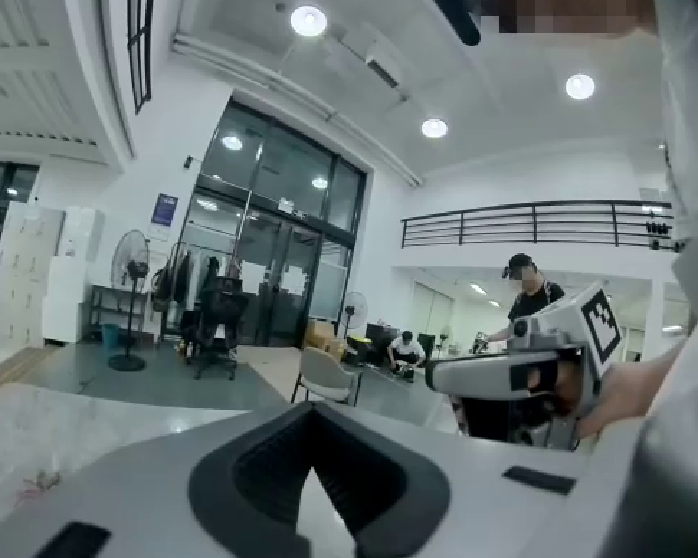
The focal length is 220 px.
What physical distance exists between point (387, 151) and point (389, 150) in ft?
0.158

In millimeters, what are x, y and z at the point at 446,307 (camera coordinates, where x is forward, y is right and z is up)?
(7636, 3532, -962)

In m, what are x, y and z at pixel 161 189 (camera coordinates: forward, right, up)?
(2.289, -2.582, 1.367)

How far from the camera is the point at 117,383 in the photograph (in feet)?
3.585

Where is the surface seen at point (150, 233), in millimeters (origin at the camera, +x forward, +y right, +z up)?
(2207, -2674, 695)

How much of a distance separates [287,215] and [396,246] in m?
2.964

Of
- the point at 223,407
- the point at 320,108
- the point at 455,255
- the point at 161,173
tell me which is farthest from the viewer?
the point at 455,255

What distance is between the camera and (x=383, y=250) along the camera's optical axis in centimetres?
534.3

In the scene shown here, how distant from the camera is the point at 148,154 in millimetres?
2096

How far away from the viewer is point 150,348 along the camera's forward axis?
199.5 centimetres

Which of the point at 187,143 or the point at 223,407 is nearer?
the point at 223,407

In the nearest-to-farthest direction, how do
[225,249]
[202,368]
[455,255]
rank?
[202,368]
[225,249]
[455,255]

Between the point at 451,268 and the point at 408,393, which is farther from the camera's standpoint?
the point at 451,268

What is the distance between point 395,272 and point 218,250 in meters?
4.181

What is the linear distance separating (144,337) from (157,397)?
5.180 feet

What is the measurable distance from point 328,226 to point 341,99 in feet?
9.153

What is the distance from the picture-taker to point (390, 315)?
557.2 centimetres

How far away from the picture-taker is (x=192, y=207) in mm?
2829

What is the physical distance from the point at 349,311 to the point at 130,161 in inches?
182.01

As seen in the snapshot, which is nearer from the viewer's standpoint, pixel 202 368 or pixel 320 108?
pixel 202 368

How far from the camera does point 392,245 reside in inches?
218.87

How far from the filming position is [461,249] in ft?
14.664

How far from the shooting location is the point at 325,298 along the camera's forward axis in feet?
15.247
